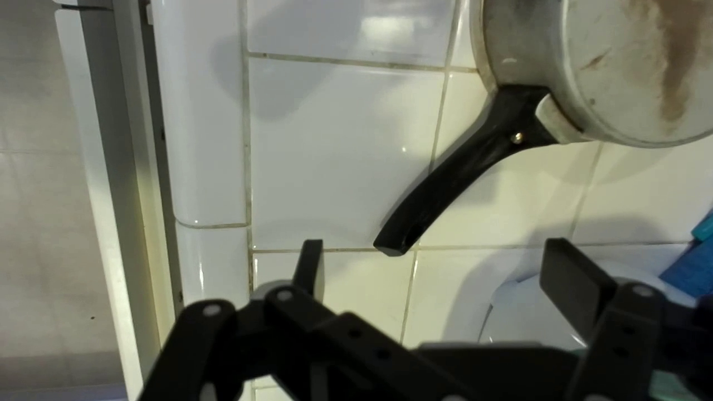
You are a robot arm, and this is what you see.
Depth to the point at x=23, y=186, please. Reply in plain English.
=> That's 111.7 cm.
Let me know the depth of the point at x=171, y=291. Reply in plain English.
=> Roughly 35.5 cm.
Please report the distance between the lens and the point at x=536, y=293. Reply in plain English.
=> That's 29.2 cm.
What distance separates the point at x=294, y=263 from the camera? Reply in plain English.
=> It's roughly 24.9 cm from the lens.
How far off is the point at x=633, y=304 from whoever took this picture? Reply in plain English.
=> Roughly 10.8 cm.
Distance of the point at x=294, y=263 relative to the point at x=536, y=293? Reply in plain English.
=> It's about 17.4 cm.
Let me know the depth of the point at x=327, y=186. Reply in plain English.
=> 23.2 cm, roughly.
